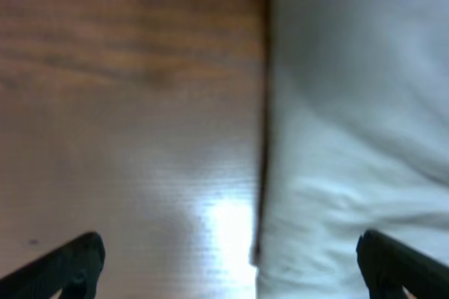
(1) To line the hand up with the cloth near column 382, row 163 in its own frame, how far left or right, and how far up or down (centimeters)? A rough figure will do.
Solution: 12 cm to the right; 3 cm down
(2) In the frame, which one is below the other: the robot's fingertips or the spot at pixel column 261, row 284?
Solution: the spot at pixel column 261, row 284
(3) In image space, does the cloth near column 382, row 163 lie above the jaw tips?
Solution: yes
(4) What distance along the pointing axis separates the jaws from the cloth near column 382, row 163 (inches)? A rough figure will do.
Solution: roughly 5 in
